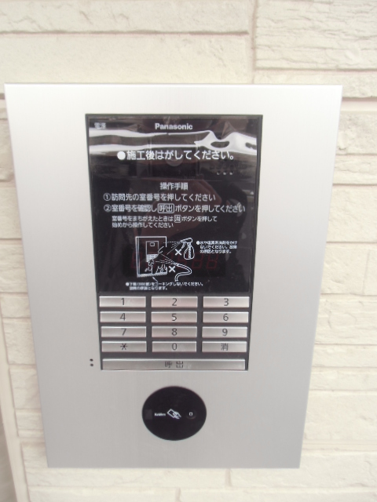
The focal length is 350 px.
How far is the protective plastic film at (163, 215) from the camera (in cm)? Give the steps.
Edge pixels: (174, 116), (174, 293)
Real size ≈ 14.6 cm
Size in pixels = 293 − 116 = 177 px
Distance from the camera = focal length × real size / size in pixels = 350 × 14.6 / 177 = 28.9 cm
